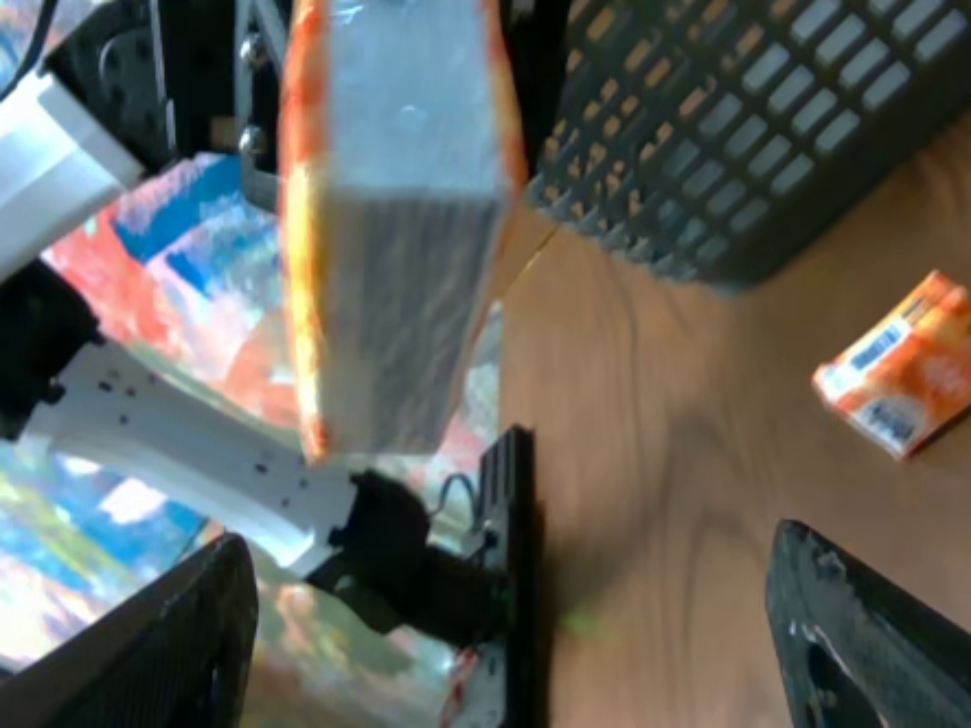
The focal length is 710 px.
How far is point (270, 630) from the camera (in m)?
1.518
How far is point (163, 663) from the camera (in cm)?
7.1
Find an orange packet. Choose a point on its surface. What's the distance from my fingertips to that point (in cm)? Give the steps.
Where the fingertips would meet: pixel (495, 591), depth ≈ 9.5 cm
Orange packet: pixel (939, 351), depth ≈ 30.9 cm
Forward = object depth - fingertip depth = 30.9 - 9.5 = 21.4 cm
Right of the fingertips ≈ 19.4 cm
Down from the fingertips ≈ -2.5 cm
Total distance = sqrt(forward^2 + right^2 + down^2) = sqrt(21.4^2 + 19.4^2 + (-2.5)^2) = 29.0 cm
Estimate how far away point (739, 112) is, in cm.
42.9
